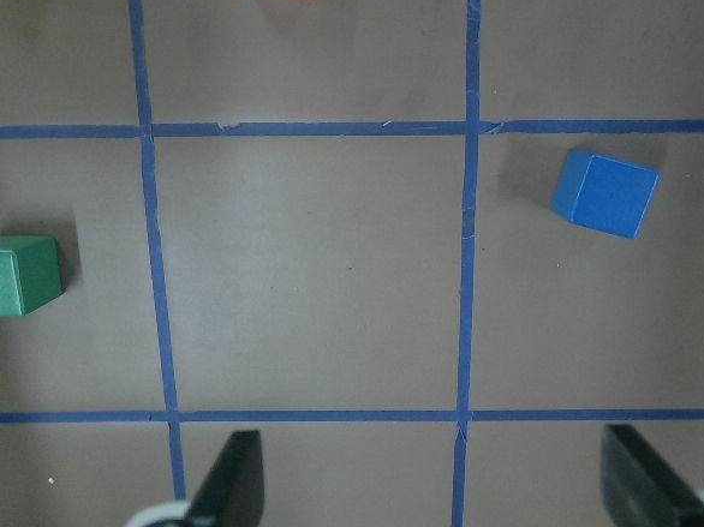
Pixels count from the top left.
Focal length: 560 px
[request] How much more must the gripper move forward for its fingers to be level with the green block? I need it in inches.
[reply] 9.8 in
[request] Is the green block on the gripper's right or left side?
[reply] left
